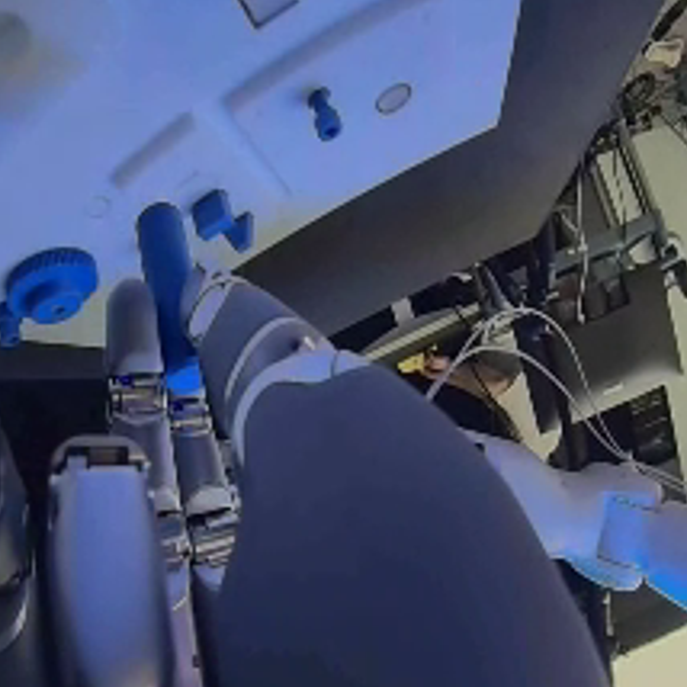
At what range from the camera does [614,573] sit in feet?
1.372

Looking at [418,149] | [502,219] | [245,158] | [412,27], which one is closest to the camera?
[412,27]

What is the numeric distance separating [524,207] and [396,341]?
4.295 feet

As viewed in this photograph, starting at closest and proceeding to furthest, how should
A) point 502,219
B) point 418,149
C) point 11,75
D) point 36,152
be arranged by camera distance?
point 11,75, point 36,152, point 418,149, point 502,219

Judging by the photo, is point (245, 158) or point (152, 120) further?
point (245, 158)

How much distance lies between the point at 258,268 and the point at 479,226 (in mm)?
314

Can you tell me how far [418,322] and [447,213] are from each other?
1.355 metres

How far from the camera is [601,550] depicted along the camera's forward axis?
0.424m

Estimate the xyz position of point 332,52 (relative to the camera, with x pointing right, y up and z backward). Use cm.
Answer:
(-0.3, 11.1, -19.4)

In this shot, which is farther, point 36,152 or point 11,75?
point 36,152

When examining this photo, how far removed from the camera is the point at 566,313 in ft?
4.792

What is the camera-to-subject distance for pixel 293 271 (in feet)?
1.475

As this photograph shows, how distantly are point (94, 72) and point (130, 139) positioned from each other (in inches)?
1.70

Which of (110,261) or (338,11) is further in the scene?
(110,261)

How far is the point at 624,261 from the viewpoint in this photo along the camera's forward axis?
4.726 feet

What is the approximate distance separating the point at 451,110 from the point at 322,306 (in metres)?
0.343

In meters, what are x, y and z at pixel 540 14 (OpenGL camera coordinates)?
(0.121, 0.162, -0.229)

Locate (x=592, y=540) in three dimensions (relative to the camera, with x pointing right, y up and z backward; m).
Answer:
(0.284, -0.163, -0.422)

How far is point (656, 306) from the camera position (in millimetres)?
1359

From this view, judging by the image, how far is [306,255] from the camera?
427 millimetres

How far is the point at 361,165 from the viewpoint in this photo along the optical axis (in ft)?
1.003

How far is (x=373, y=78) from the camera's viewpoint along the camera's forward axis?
22.2 centimetres

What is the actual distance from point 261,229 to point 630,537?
0.465 meters
